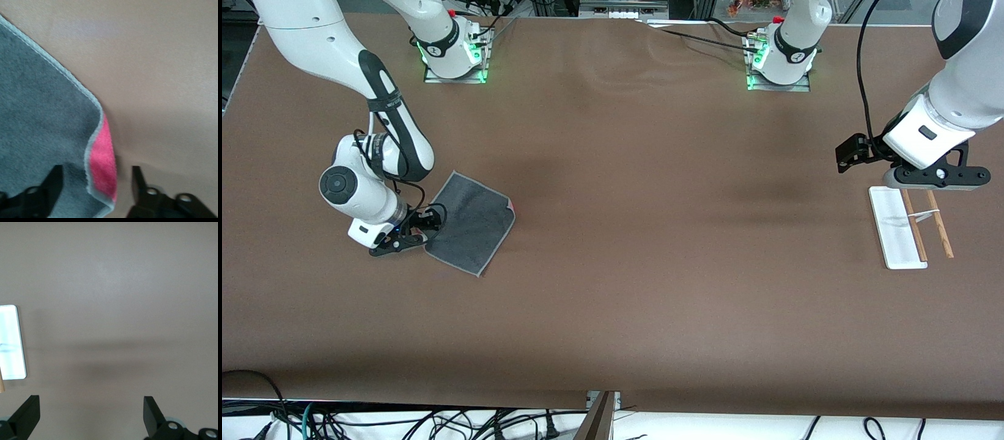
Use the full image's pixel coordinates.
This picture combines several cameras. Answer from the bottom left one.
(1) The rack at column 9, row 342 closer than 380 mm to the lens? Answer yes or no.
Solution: no
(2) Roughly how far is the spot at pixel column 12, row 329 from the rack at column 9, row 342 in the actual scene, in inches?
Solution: about 1.7 in
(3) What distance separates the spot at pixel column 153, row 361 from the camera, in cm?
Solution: about 55.3 cm
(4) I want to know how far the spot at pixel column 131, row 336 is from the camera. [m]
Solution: about 0.543 m
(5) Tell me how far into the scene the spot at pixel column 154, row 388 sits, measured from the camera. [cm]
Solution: about 56.6 cm
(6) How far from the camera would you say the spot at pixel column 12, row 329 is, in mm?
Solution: about 544 mm
